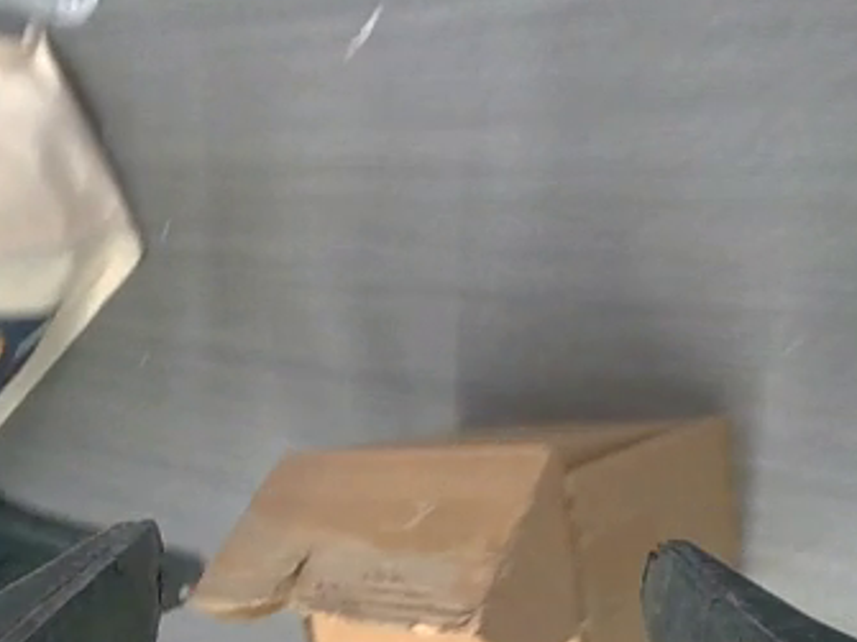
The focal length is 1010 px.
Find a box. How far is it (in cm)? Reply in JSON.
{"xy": [484, 556], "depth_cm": 24.5}
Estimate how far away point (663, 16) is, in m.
0.325
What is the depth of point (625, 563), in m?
0.283
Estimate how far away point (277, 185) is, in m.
0.451
